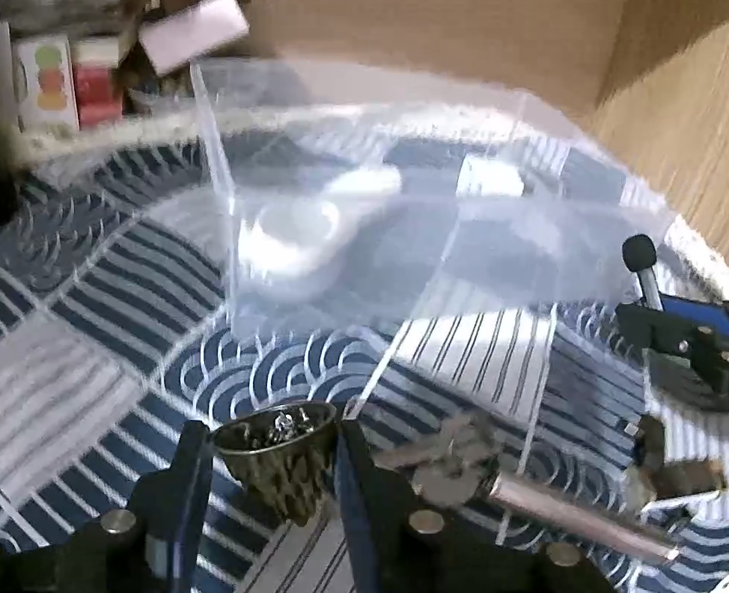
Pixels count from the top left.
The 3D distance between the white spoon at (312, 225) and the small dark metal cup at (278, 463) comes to 79 mm.
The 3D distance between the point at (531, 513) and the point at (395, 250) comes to 115 mm.
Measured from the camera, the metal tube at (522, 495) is 154 mm away.
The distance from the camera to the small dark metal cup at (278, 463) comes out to 108 mm.
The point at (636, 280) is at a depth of 259 mm.
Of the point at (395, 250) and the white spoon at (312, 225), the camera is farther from the point at (395, 250).
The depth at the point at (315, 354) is 190 mm.
